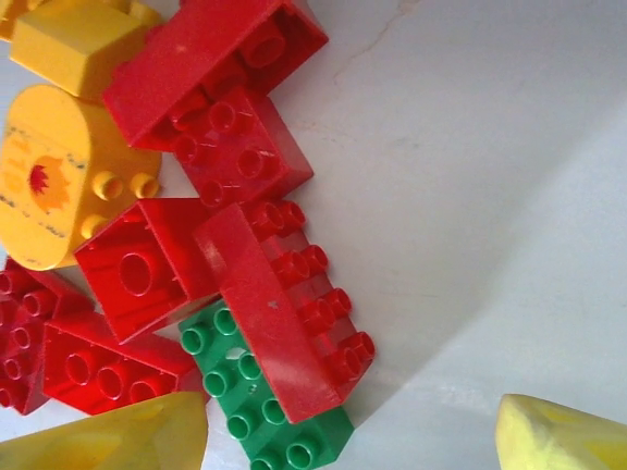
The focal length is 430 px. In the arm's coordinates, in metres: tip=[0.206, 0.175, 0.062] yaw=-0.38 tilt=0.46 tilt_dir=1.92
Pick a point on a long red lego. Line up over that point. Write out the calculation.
Long red lego: pixel (289, 316)
Spot straight below the gripper: (399, 343)
Gap right in the image ≈ -0.024 m
Gap up in the image ≈ 0.015 m
Image right, in the arm's axes = (cos(yaw), sin(yaw)) = (cos(-0.38), sin(-0.38)) = (0.929, -0.371)
Image up, in the arm's axes = (-sin(yaw), cos(yaw)) = (0.371, 0.929)
Move = gap right · image right + gap up · image up = -0.024 · (0.929, -0.371) + 0.015 · (0.371, 0.929) = (-0.017, 0.023) m
Target = tip + move = (0.206, 0.175) + (-0.017, 0.023) = (0.189, 0.198) m
Distance to move = √((-0.017)² + 0.023²) = 0.029 m
Lined up before the move (within 0.02 m)? 0.029 ≥ 0.02, so no
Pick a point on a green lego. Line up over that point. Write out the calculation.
Green lego: pixel (261, 419)
Spot straight below the gripper: (399, 343)
Gap right in the image ≈ -0.042 m
Gap up in the image ≈ -0.025 m
Image right, in the arm's axes = (cos(yaw), sin(yaw)) = (cos(-0.38), sin(-0.38)) = (0.929, -0.371)
Image up, in the arm's axes = (-sin(yaw), cos(yaw)) = (0.371, 0.929)
Move = gap right · image right + gap up · image up = -0.042 · (0.929, -0.371) + (-0.025) · (0.371, 0.929) = (-0.048, -0.008) m
Target = tip + move = (0.206, 0.175) + (-0.048, -0.008) = (0.158, 0.167) m
Distance to move = √((-0.048)² + (-0.008)²) = 0.049 m
Lined up before the move (within 0.02 m)? 0.049 ≥ 0.02, so no
